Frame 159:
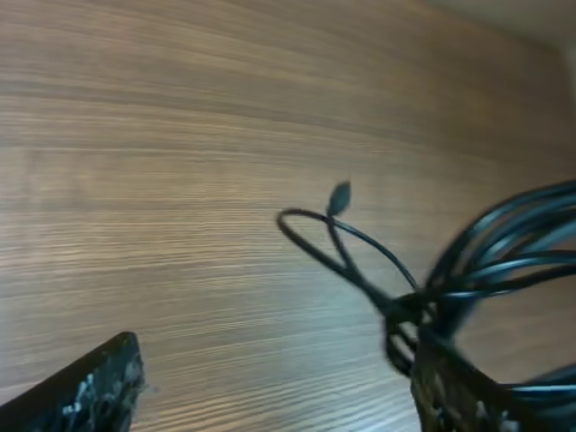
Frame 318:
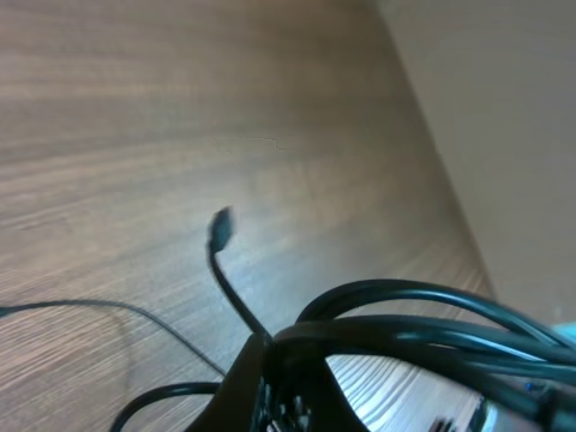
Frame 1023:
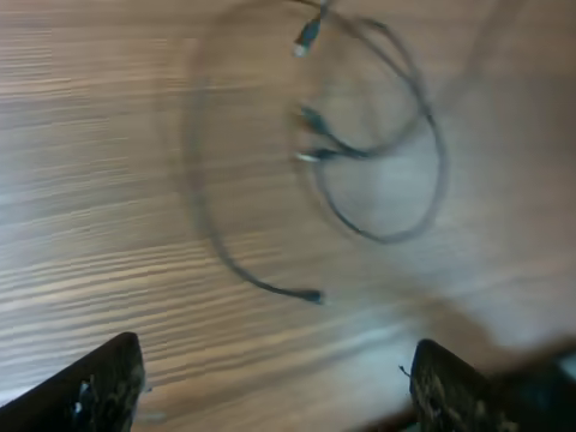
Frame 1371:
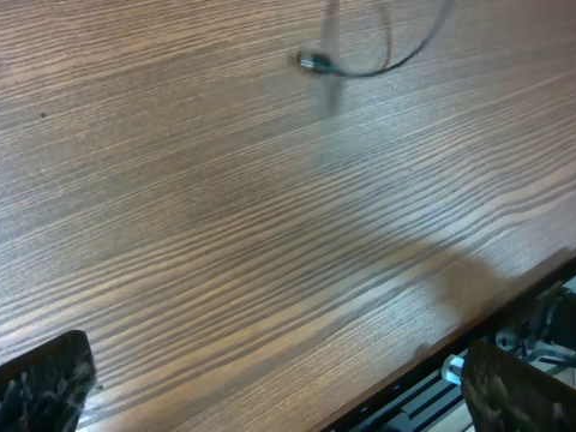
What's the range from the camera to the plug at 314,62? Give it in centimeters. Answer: Approximately 32.6 cm
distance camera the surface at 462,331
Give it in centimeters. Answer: Approximately 43.2 cm
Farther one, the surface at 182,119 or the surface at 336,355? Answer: The surface at 336,355
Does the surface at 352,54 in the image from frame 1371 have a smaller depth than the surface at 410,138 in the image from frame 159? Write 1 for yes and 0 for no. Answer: 1
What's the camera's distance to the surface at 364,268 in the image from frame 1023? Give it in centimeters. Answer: Approximately 38.2 cm
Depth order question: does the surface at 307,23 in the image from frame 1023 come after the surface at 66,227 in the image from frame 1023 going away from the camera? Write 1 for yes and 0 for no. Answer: 1
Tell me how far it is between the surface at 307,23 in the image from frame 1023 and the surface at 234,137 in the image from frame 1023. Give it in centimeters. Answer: Approximately 12.4 cm
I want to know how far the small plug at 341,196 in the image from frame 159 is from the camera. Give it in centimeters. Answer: Approximately 46.6 cm
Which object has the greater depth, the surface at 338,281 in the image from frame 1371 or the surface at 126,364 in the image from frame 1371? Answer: The surface at 338,281 in the image from frame 1371
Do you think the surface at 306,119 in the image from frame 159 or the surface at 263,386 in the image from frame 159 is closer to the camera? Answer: The surface at 263,386 in the image from frame 159
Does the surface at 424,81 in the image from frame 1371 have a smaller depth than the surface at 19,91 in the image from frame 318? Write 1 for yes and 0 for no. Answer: 0
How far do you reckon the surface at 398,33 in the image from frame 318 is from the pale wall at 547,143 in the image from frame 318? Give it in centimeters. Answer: Approximately 38.5 cm
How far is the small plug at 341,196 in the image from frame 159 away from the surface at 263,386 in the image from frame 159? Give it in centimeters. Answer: Approximately 22.6 cm
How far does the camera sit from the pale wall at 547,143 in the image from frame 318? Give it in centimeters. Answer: Approximately 74.9 cm
